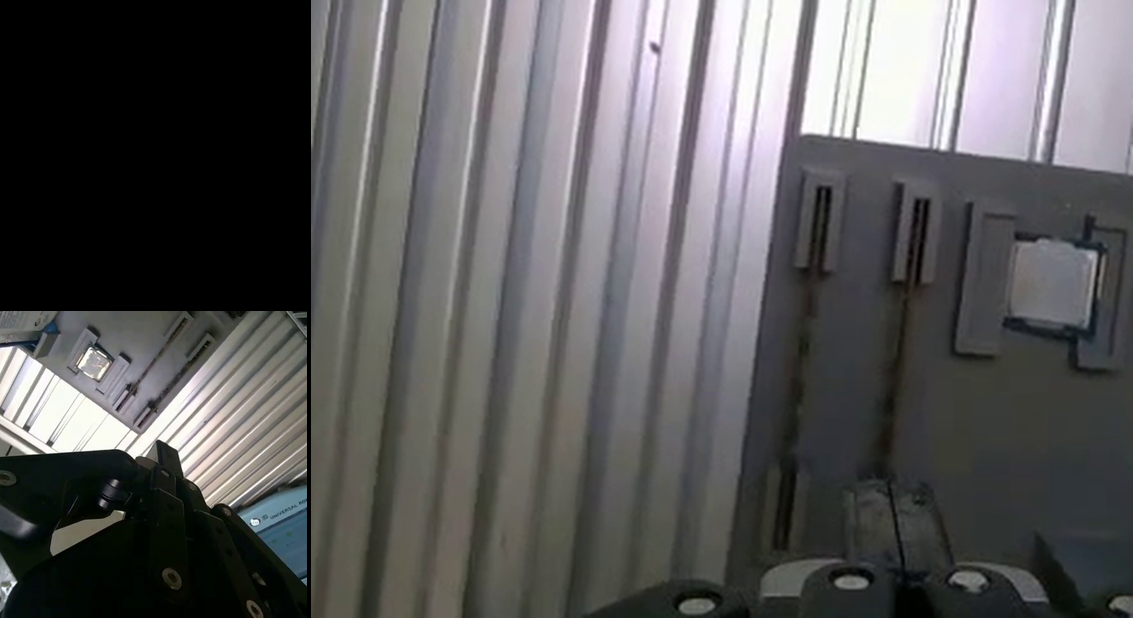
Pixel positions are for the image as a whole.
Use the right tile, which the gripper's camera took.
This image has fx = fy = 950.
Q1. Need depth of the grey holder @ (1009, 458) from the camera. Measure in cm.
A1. 36.6 centimeters

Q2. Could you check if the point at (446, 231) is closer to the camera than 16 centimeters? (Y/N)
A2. N

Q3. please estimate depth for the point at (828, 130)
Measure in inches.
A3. 14.3 inches

